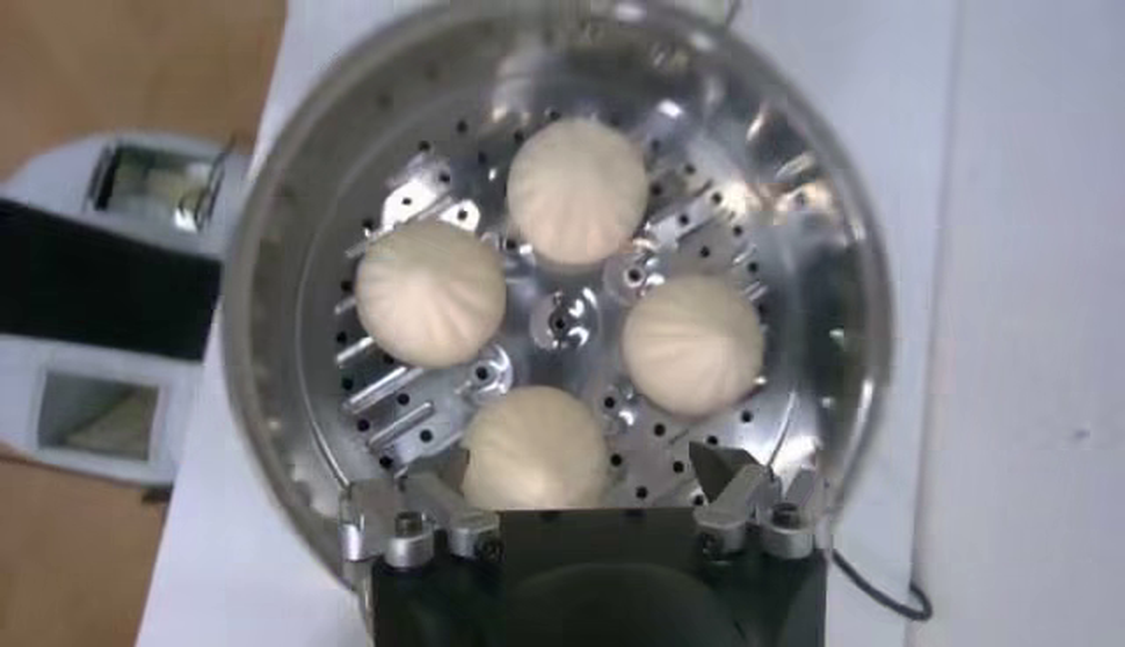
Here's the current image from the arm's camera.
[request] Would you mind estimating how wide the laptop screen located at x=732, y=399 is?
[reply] Not in the image.
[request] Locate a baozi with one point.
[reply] x=579, y=189
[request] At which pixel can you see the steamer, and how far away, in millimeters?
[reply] x=264, y=315, 266 mm
